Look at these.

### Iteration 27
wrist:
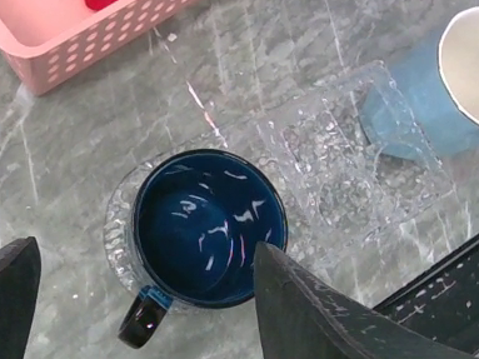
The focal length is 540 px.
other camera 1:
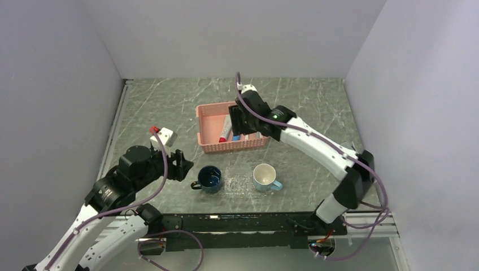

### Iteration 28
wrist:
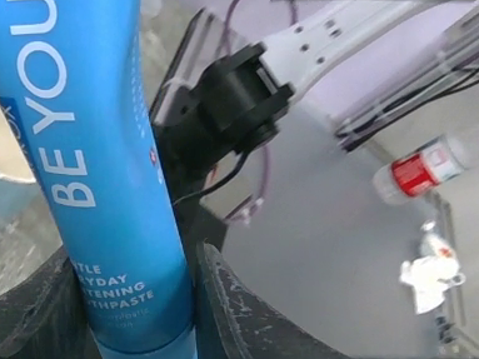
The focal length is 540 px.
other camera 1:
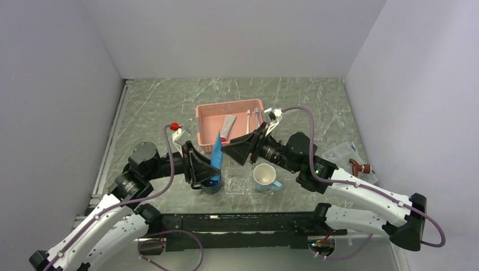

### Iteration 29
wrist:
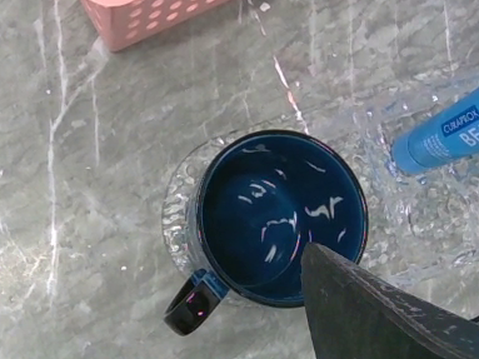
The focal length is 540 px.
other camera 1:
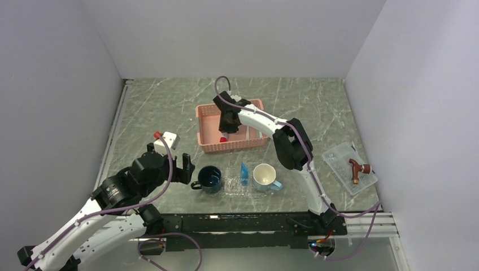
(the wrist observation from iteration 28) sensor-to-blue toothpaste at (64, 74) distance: 88 millimeters
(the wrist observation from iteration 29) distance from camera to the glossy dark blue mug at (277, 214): 348 millimeters
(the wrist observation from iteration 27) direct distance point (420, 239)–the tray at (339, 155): 92 millimeters
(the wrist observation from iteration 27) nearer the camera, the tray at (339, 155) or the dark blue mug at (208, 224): the dark blue mug
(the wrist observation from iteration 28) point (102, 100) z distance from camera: 91 millimeters
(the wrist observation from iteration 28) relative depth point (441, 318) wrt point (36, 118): 716 millimeters
